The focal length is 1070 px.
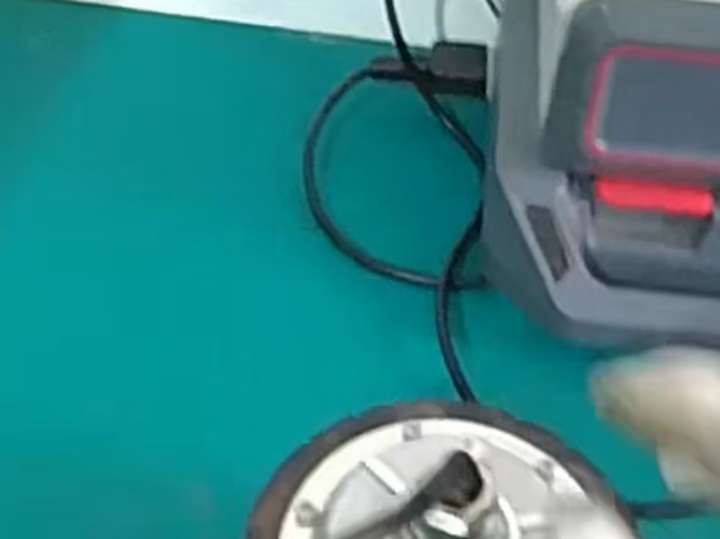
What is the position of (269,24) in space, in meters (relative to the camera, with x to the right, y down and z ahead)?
(-0.059, -0.161, 0.698)

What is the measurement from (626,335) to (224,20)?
1.190ft

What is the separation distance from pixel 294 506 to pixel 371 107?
33.0cm

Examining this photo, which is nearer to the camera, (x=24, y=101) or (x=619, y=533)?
(x=619, y=533)

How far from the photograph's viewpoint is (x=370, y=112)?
625 mm

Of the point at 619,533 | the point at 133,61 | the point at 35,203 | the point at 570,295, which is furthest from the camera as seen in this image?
the point at 133,61

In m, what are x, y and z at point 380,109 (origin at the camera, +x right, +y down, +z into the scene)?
(0.012, -0.094, 0.625)

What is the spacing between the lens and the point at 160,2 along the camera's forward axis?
715mm

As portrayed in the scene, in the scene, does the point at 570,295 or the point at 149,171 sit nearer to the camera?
the point at 570,295

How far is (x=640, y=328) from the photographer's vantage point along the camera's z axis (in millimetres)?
491

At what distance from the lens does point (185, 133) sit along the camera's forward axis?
2.208 ft

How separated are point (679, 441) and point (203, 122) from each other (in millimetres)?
488

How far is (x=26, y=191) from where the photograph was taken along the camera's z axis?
639 millimetres

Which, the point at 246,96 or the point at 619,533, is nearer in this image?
the point at 619,533

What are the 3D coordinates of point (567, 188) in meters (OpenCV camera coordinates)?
(0.099, -0.039, 0.502)

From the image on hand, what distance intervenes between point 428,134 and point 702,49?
0.201 meters

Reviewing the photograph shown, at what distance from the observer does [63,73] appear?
2.287ft

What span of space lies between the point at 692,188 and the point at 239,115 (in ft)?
0.988

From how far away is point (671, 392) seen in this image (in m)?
0.242

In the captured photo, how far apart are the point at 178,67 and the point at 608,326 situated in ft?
1.156

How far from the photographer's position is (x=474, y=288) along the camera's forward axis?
55.5 cm

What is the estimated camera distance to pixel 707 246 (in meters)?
0.506

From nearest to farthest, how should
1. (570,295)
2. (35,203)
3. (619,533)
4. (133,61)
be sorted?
(619,533)
(570,295)
(35,203)
(133,61)
